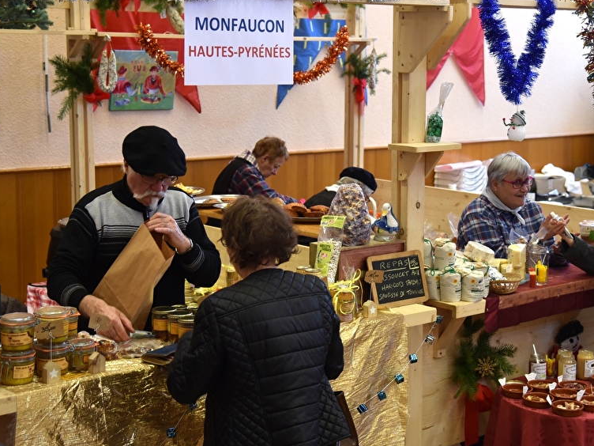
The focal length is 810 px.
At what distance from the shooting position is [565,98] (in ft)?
36.2

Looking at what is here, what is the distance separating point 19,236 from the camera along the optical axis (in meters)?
6.74

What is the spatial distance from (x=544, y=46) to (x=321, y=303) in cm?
210

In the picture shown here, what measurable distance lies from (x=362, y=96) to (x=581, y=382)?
4.17m

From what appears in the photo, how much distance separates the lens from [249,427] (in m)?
2.28

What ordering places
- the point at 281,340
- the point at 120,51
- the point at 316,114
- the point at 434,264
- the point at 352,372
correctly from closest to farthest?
the point at 281,340, the point at 352,372, the point at 434,264, the point at 120,51, the point at 316,114

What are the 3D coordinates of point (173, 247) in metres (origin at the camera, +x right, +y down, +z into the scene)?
(-0.44, 0.09, 2.88)

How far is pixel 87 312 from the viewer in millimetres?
2778

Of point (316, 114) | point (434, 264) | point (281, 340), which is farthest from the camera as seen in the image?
point (316, 114)

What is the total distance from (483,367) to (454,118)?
622 cm

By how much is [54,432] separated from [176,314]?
1.96ft

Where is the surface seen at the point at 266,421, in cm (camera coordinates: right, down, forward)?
(-9, 56, 228)

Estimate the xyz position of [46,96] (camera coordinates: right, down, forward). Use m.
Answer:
(-2.08, -1.05, 6.74)

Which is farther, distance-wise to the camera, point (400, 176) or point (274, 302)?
point (400, 176)

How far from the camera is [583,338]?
4.49 m

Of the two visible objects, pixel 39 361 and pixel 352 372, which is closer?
pixel 39 361

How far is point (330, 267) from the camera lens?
3.37 m

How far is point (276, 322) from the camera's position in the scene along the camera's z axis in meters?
2.27

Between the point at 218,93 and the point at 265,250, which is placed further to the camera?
the point at 218,93

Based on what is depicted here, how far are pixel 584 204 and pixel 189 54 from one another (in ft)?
21.4

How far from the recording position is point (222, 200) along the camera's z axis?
555cm

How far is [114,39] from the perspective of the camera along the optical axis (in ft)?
23.0

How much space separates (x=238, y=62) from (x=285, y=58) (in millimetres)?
218
